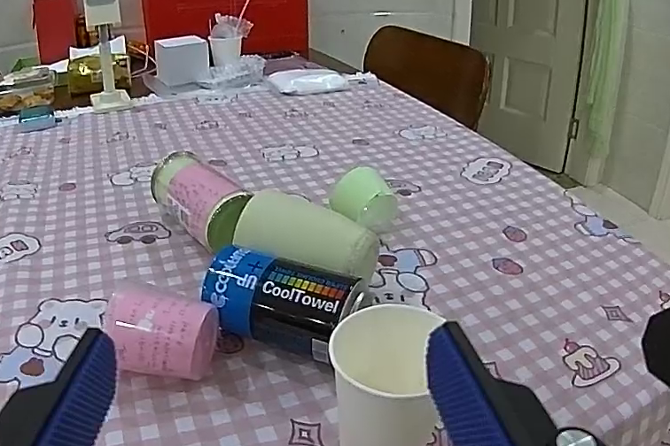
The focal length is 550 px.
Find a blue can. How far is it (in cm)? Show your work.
Position in the image: (291, 306)
Opposite edges: (270, 344), (296, 264)
Apparent size = sqrt((296 - 270)**2 + (344 - 264)**2) = 84 px
Physical size ~ 5.9 cm
Distance = focal length * physical size / apparent size = 550 * 5.9 / 84 = 38.6 cm
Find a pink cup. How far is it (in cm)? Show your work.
Position in the image: (163, 334)
Opposite edges: (103, 324), (216, 340)
Apparent size = sqrt((216 - 103)**2 + (340 - 324)**2) = 114 px
Physical size ~ 7.8 cm
Distance = focal length * physical size / apparent size = 550 * 7.8 / 114 = 37.6 cm
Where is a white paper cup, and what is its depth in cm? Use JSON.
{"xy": [379, 346], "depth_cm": 30.6}
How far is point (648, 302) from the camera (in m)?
0.413
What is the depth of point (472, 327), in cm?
41.1
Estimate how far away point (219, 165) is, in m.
0.720
